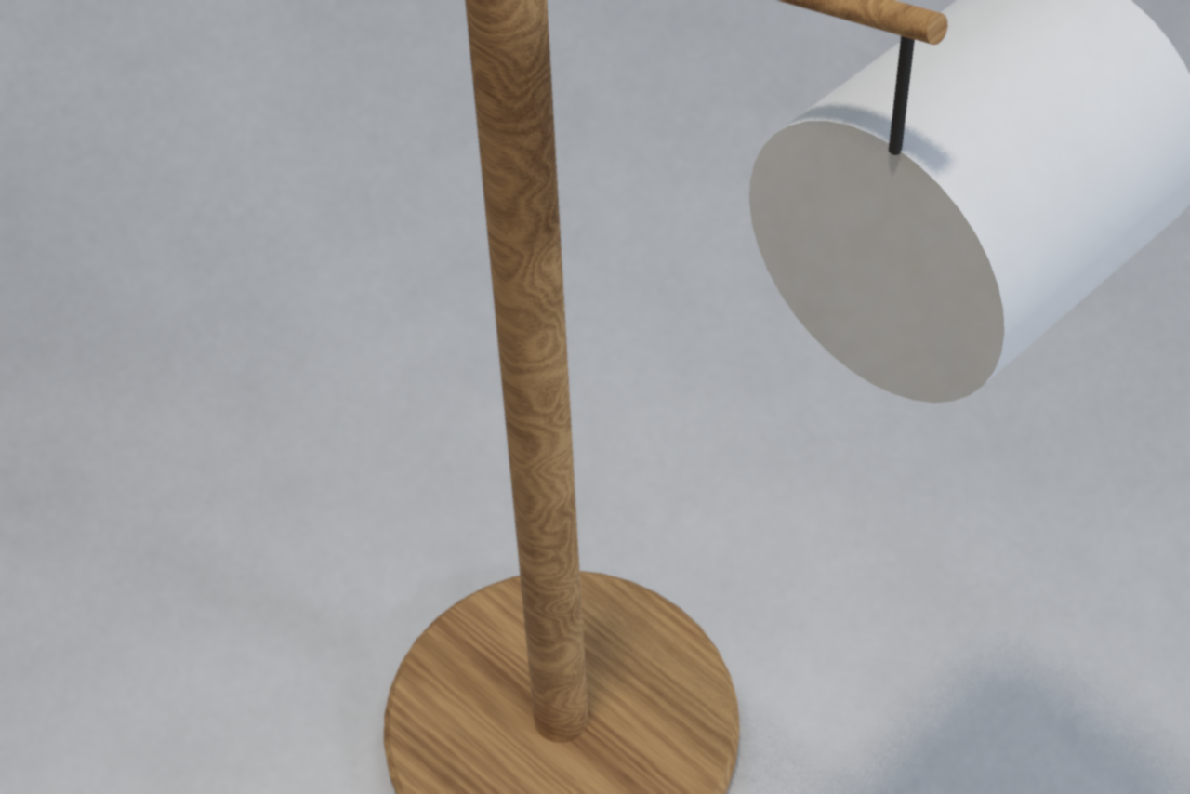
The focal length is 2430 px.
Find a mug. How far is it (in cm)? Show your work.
Pixel: (975, 189)
Edges: (802, 323), (1158, 26)
Size in pixels = sqrt((1158 - 802)^2 + (323 - 26)^2) = 464 px
Real size: about 12.4 cm
Distance = focal length * real size / size in pixels = 2430 * 12.4 / 464 = 64.9 cm
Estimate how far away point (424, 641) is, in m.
1.073
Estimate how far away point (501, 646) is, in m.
1.071
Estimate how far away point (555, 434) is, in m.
0.858
